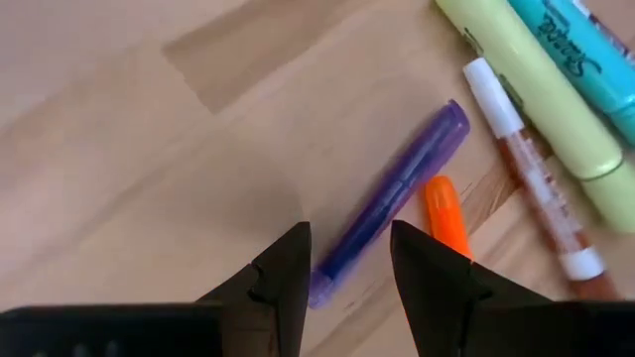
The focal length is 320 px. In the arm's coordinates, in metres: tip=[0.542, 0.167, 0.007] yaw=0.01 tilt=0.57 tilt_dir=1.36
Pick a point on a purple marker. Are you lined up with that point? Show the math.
Purple marker: at (398, 193)
Where the gripper would land: (347, 234)
Error right in the picture: about 0.018 m
Error up in the picture: about 0.014 m
Picture right, in the arm's axes = (cos(yaw), sin(yaw)) = (cos(0.01), sin(0.01)) = (1.000, 0.010)
Picture up, in the arm's axes = (-sin(yaw), cos(yaw)) = (-0.010, 1.000)
Move = error right * picture right + error up * picture up = 0.018 * (1.000, 0.010) + 0.014 * (-0.010, 1.000) = (0.018, 0.014) m
Target = tip + move = (0.542, 0.167) + (0.018, 0.014) = (0.560, 0.181) m
Length of the move = sqrt(0.018^2 + 0.014^2) = 0.023 m
Lined up (within 0.02 m)? 0.023 >= 0.02, so no
